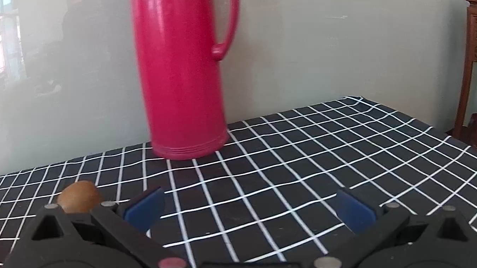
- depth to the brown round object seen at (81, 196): 24.2 cm.
